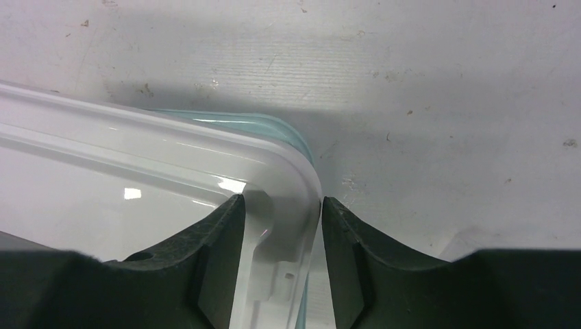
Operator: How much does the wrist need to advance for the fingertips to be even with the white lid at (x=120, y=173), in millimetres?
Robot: Around 26 mm forward.
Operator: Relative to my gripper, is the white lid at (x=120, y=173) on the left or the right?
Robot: It's left for the white lid at (x=120, y=173).
